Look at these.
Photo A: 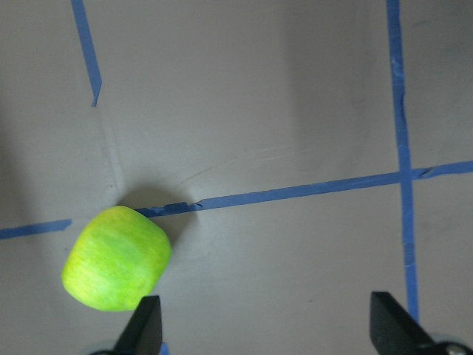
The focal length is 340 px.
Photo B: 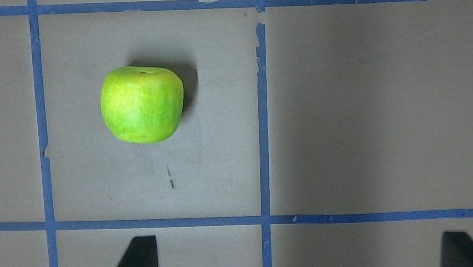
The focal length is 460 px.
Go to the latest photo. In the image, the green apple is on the left.
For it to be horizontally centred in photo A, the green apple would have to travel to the right.
